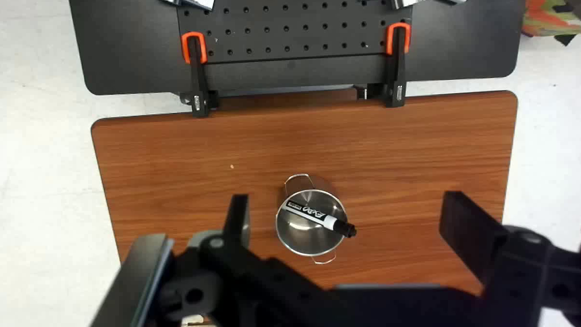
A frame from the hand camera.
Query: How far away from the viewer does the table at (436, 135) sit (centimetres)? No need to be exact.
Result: Roughly 51 cm from the viewpoint.
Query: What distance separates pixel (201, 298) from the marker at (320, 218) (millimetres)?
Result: Approximately 385 mm.
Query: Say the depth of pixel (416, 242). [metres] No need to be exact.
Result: 0.56 m, roughly.
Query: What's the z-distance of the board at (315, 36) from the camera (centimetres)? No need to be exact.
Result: The board at (315, 36) sits about 47 cm away.
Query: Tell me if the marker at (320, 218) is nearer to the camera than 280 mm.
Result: nope
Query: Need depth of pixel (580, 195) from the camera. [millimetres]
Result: The depth is 1418 mm.
